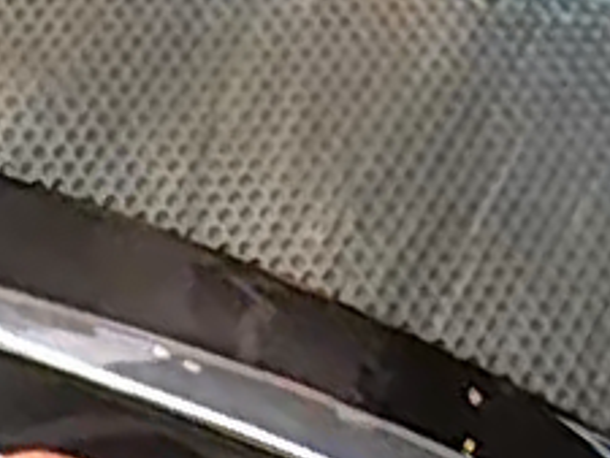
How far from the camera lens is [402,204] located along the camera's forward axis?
31.67 inches

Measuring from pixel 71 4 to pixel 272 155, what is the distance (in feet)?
0.47

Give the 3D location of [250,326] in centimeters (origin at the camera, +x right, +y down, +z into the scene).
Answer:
(-2.6, 4.7, 77.1)

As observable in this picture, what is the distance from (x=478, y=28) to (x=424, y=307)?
6.45 inches

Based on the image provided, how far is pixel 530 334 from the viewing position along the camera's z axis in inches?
30.46

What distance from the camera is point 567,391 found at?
76.4 centimetres

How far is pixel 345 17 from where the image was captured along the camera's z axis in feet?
2.79

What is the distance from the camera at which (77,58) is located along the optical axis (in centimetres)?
84.6

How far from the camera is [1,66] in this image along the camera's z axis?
2.760ft

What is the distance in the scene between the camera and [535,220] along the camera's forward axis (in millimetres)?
796

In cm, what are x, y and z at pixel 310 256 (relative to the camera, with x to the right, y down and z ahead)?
(0.3, 1.4, 79.8)

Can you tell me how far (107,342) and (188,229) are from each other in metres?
0.12

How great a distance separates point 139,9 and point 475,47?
184 mm

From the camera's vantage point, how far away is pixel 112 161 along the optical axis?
828 mm

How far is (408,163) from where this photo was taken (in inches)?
32.00

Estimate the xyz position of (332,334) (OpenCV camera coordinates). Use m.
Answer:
(0.013, 0.051, 0.763)
